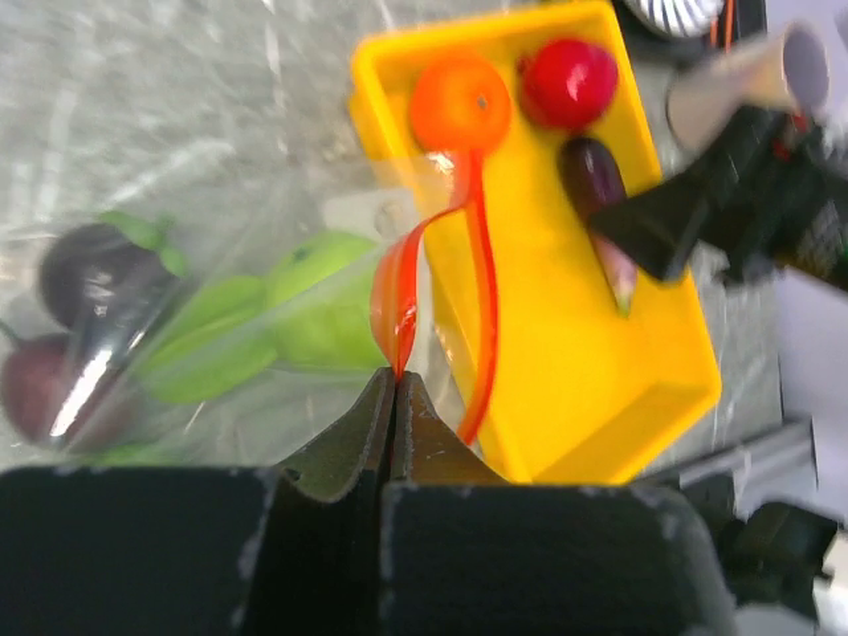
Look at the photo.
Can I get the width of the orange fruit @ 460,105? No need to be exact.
Roughly 0.07 m.

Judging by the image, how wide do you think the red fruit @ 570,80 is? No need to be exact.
roughly 0.07 m

